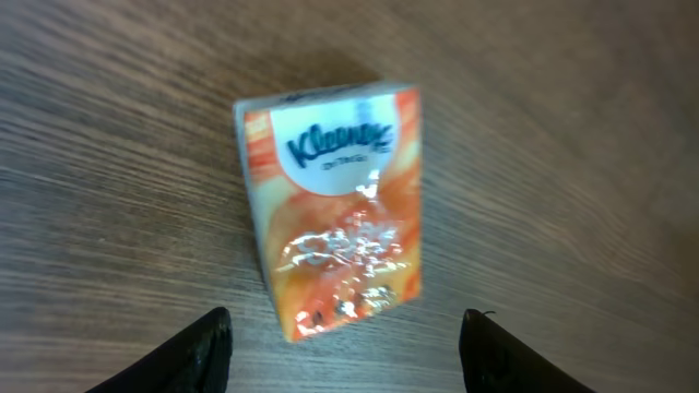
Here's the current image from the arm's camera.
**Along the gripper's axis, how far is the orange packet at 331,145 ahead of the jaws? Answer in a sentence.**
The gripper's remaining advance to be level with the orange packet at 331,145 is 0.021m.

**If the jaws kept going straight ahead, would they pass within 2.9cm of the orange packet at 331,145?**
No

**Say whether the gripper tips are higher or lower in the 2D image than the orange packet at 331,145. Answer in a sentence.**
The gripper tips are lower in the 2D image.

